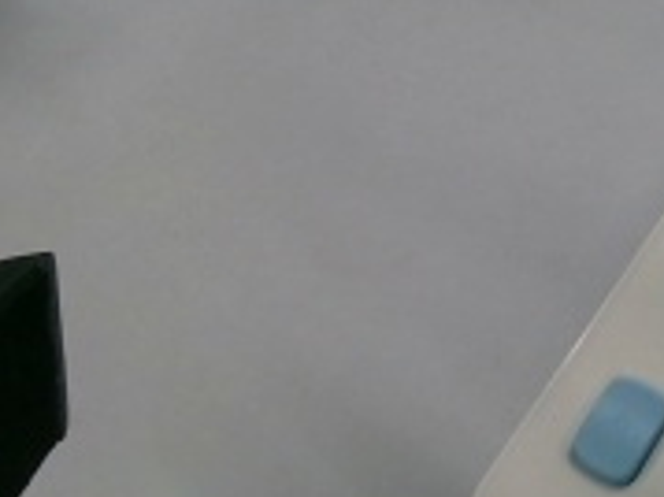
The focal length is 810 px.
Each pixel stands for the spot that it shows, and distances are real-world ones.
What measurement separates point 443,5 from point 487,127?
0.196 ft

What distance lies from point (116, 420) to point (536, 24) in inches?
6.50

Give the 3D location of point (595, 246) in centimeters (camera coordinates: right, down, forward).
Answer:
(6.3, -0.1, 19.1)

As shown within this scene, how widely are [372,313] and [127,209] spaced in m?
0.094

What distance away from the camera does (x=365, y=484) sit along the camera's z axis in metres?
0.175

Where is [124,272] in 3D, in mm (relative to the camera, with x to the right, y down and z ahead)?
(-59, 7, 235)

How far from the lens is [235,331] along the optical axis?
210mm

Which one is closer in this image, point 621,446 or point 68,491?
point 621,446

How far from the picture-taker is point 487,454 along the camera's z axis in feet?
0.557

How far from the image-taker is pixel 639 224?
0.190m

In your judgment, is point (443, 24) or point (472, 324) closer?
point (472, 324)

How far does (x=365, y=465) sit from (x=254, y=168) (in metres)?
0.102

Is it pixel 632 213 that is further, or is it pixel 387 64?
pixel 387 64

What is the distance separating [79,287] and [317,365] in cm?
8.3

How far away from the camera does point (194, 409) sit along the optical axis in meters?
0.200

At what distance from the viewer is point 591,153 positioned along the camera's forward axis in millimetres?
206

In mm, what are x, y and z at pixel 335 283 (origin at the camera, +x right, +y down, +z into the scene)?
(1, 9, 209)

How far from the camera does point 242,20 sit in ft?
0.956

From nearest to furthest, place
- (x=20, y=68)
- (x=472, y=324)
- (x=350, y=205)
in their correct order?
(x=472, y=324) → (x=350, y=205) → (x=20, y=68)

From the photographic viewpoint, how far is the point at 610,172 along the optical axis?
7.93 inches

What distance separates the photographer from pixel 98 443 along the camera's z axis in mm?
204

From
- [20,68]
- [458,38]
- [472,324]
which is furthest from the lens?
[20,68]

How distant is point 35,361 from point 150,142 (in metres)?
0.189
